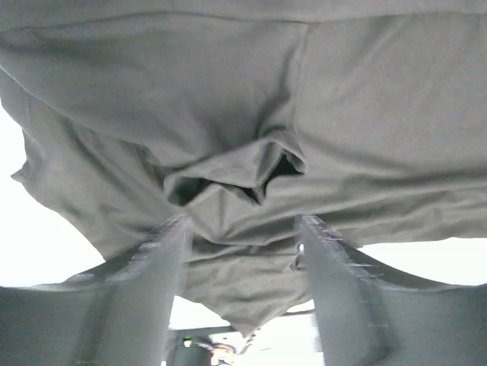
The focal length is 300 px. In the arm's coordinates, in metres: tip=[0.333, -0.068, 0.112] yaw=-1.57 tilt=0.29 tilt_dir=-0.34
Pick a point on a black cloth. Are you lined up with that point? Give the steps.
Black cloth: at (240, 116)
Where the gripper would land: (231, 137)
Error right in the picture ≈ 0.007 m
Error up in the picture ≈ 0.017 m
Picture right, in the arm's axes = (cos(yaw), sin(yaw)) = (cos(-1.57), sin(-1.57)) = (0.001, -1.000)
Picture up, in the arm's axes = (-sin(yaw), cos(yaw)) = (1.000, 0.001)
Move = error right × picture right + error up × picture up = 0.007 × (0.001, -1.000) + 0.017 × (1.000, 0.001) = (0.017, -0.007) m
New position = tip + move = (0.333, -0.068) + (0.017, -0.007) = (0.350, -0.075) m
Length of the move = √(0.017² + (-0.007)²) = 0.018 m
Lined up (within 0.02 m)? 0.018 < 0.02, so yes
